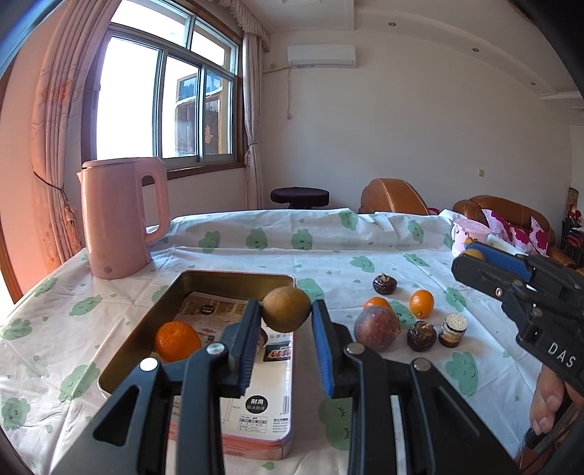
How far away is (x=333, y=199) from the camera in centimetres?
254.3

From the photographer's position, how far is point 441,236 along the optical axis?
47.9 cm

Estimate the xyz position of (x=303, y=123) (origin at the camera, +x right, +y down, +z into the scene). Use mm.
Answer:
(206, -1462, 2285)

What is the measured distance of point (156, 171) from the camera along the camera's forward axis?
1.105 feet

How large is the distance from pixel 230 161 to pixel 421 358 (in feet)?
7.714

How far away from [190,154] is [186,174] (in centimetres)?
30.7

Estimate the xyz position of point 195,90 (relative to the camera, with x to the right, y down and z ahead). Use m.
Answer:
(-0.776, -1.373, 1.443)

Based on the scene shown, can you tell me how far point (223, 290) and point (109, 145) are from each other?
4.030 ft

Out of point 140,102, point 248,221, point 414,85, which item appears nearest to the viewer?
point 248,221

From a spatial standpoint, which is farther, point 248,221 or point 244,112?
point 244,112

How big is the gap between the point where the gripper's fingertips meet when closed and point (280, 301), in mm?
18

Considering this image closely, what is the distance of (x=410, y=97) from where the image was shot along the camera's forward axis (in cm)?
182.8

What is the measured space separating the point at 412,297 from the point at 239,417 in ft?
0.815

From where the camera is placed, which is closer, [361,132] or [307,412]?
[307,412]

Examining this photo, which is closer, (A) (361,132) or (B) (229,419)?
(B) (229,419)

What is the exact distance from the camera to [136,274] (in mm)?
344

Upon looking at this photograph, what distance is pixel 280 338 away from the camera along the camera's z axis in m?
0.227

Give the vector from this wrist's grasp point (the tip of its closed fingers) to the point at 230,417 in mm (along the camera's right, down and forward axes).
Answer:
(-44, 100, 9)

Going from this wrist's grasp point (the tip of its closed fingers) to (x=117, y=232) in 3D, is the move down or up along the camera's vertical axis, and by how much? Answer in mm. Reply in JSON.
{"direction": "up", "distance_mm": 66}

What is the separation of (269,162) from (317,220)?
2290 millimetres

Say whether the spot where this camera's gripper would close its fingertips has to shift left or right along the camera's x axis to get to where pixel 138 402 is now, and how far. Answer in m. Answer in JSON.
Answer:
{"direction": "left", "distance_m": 0.046}

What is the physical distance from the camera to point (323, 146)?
2342 millimetres

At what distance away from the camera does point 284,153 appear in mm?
2461

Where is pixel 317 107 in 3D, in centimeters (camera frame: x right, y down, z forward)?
(36.5, -163.9, 217.6)

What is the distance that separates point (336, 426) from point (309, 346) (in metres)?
0.096

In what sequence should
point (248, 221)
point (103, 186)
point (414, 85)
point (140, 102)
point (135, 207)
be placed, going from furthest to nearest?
point (414, 85), point (140, 102), point (248, 221), point (135, 207), point (103, 186)

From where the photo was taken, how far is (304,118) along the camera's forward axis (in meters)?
2.259
